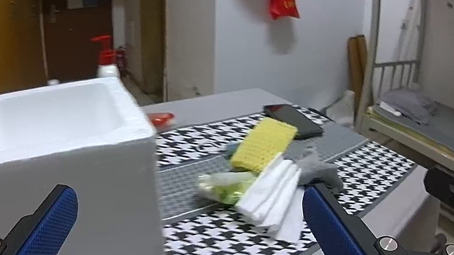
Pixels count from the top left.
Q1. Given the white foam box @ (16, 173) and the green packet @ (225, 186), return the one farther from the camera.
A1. The green packet is the farther one.

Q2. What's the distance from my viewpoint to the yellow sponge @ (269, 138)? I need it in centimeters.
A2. The depth is 40.7 centimeters.

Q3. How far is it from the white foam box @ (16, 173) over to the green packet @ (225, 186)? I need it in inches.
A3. The distance is about 9.8 inches.

